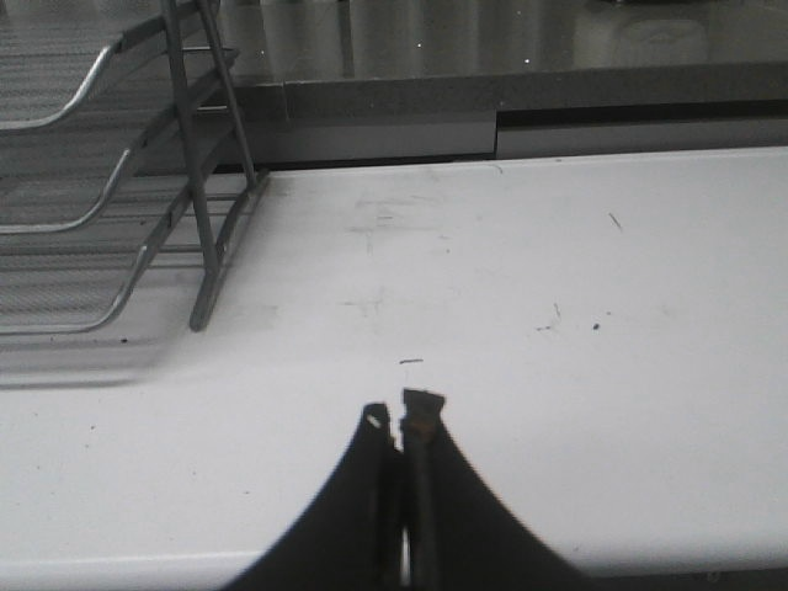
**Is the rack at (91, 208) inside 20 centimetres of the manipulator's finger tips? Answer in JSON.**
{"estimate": false}

